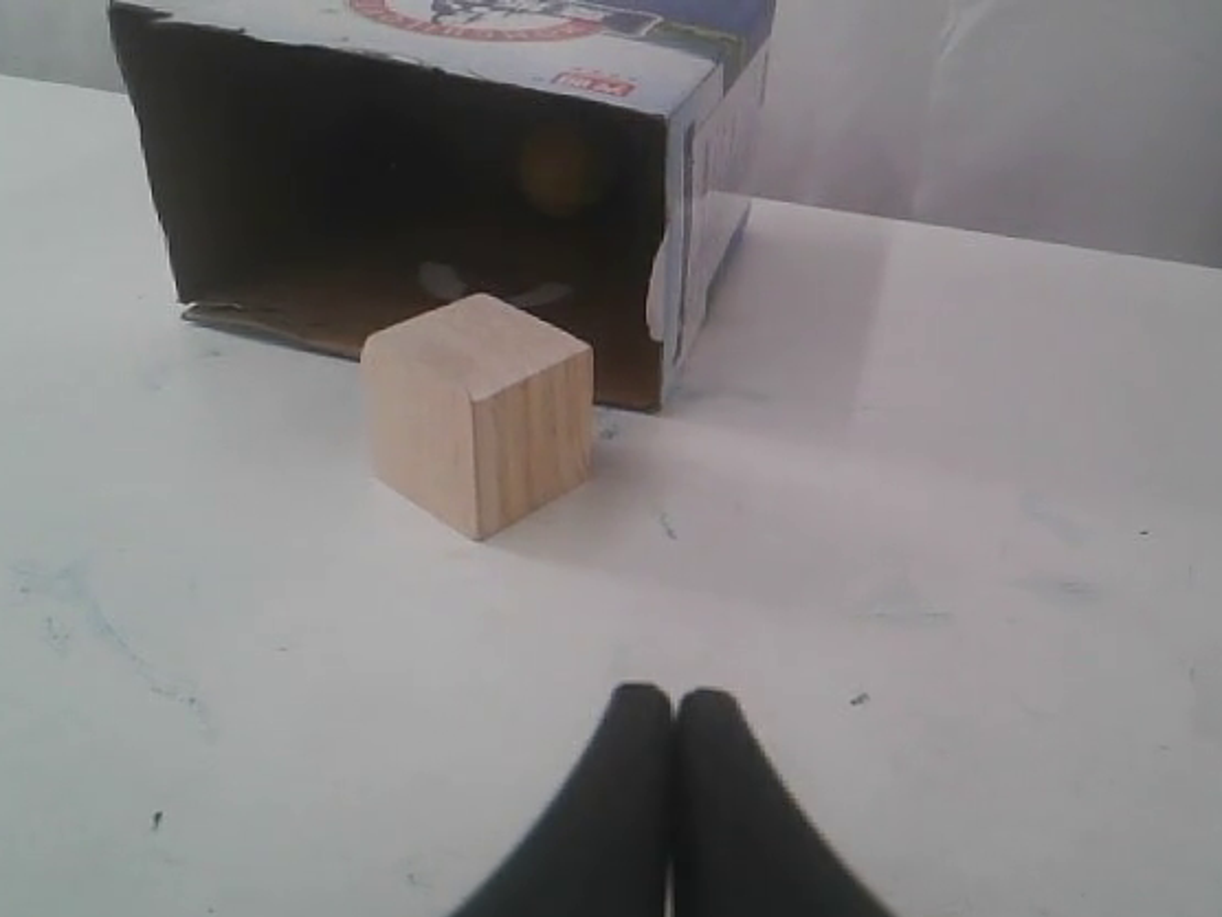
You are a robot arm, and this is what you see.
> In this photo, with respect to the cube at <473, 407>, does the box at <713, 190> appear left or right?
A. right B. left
A. right
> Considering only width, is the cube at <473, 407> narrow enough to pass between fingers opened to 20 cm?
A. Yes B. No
A. Yes
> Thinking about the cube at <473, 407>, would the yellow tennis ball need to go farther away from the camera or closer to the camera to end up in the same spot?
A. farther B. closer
B. closer
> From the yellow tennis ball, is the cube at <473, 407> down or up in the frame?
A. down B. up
A. down
